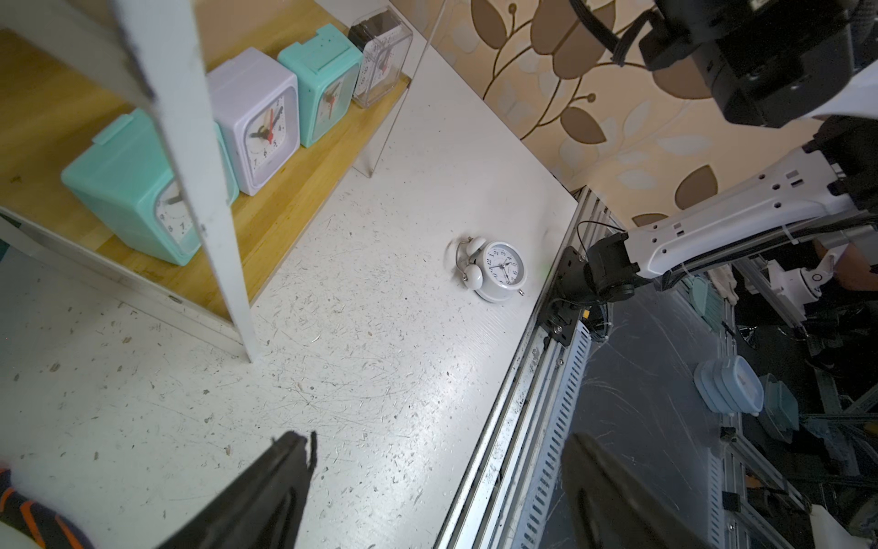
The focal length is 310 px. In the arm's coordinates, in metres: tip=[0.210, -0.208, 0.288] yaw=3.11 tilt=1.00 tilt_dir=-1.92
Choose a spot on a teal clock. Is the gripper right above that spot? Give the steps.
Teal clock: pixel (120, 178)
Where the gripper would land: (321, 439)
Error right in the image ≈ -0.126 m
Error up in the image ≈ 0.099 m
Image right, in the arm's axes = (cos(yaw), sin(yaw)) = (cos(3.11), sin(3.11)) = (-1.000, 0.032)
Image up, in the arm's axes = (-sin(yaw), cos(yaw)) = (-0.032, -1.000)
Move = error right * image right + error up * image up = -0.126 * (-1.000, 0.032) + 0.099 * (-0.032, -1.000) = (0.123, -0.103) m
Goal = tip + move = (0.210, -0.208) + (0.123, -0.103) = (0.333, -0.311) m
Distance to move = sqrt(0.123^2 + (-0.103)^2) = 0.160 m
Lined up (within 0.02 m)? 0.160 >= 0.02, so no
